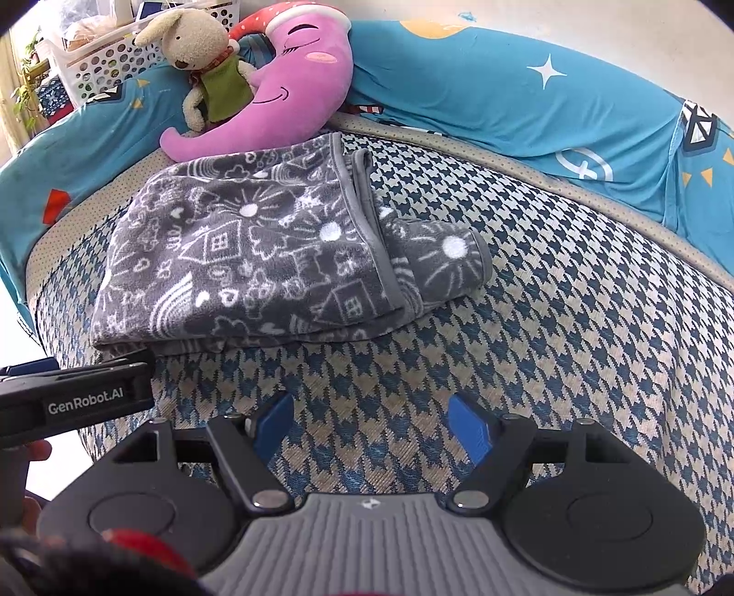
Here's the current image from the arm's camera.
Question: Okay, the point at 416,518 versus the point at 427,346: which one's closer to the camera?
A. the point at 427,346
B. the point at 416,518
Answer: B

Question: what depth is the houndstooth seat seen at 573,321 at
A. 24.0 centimetres
B. 15.6 centimetres
Answer: A

Question: Please tell me the depth of the point at 448,486 as seen from the camera.
A. 4.3 centimetres
B. 11.2 centimetres
C. 17.9 centimetres
D. 6.9 centimetres
Answer: C

Question: Tell me the distance from the viewpoint to the point at 556,340.
A. 36.4 centimetres
B. 23.3 centimetres
Answer: B

Question: Compute the depth of the point at 546,347 in camera coordinates.
A. 12.9 centimetres
B. 41.3 centimetres
C. 23.1 centimetres
Answer: C

